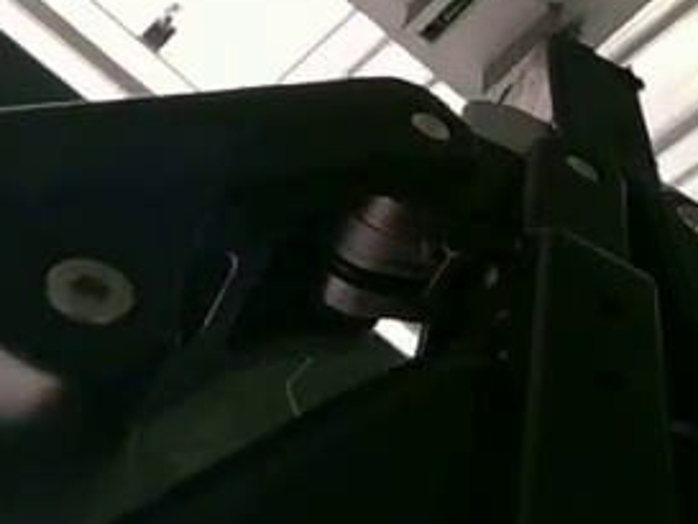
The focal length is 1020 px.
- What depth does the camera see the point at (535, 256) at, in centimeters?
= 9.7
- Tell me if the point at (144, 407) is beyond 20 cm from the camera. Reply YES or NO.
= NO.
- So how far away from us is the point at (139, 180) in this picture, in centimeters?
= 9.2
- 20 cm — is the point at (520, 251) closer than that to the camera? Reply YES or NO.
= YES.
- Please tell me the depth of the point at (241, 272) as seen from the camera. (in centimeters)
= 10.5
